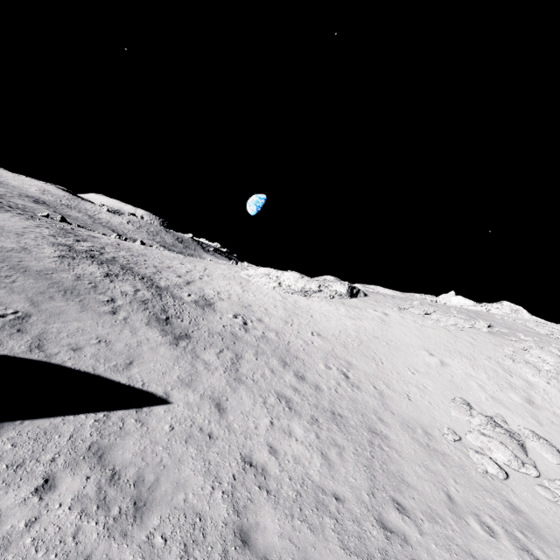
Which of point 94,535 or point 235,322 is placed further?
point 235,322

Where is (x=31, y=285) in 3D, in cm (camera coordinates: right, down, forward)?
(-1230, 28, 1388)

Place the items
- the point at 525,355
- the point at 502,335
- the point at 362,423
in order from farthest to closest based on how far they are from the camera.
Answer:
1. the point at 502,335
2. the point at 525,355
3. the point at 362,423

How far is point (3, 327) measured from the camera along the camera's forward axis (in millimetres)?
10227

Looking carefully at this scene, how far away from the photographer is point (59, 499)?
18.8ft

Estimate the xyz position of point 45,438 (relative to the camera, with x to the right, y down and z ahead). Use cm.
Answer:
(-579, 391, 690)

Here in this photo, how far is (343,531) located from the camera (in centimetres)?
715

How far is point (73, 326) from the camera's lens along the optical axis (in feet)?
39.3

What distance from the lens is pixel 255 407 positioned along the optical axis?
36.3ft

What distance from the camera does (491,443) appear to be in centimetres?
1205

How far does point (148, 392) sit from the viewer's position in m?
9.83

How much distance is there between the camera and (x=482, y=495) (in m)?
9.73

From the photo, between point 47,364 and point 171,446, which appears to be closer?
point 171,446

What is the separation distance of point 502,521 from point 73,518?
12.0 m

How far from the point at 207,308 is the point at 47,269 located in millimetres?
9747

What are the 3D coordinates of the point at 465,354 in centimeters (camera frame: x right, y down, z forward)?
(1393, 563, 2108)

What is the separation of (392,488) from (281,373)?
668cm

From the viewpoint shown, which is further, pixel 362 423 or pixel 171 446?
pixel 362 423

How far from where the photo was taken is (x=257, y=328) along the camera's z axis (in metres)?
19.3

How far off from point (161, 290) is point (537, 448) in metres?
23.3

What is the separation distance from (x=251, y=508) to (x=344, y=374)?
9.88 meters

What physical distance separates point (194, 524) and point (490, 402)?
16.9 metres

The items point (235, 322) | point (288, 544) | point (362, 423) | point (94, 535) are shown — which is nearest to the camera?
point (94, 535)
